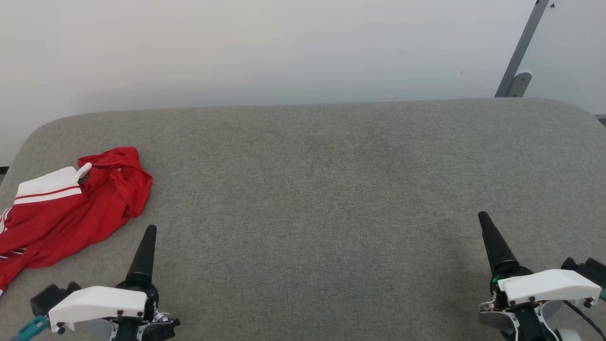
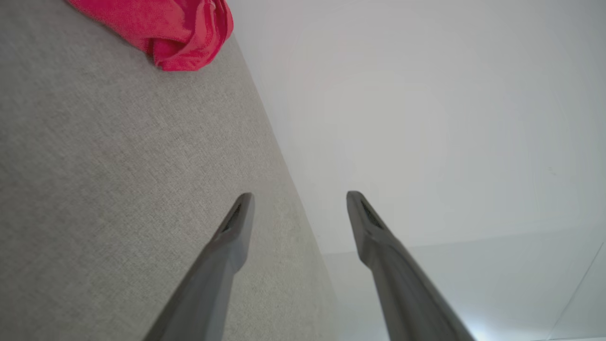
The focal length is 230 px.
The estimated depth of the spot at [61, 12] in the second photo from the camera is 125 millimetres.
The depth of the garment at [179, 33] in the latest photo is 166 millimetres.
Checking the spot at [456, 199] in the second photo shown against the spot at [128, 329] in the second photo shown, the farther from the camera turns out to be the spot at [456, 199] in the second photo shown.
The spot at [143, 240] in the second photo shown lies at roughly 151 millimetres from the camera.
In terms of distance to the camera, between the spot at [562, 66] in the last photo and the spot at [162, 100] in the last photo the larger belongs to the spot at [562, 66] in the last photo.
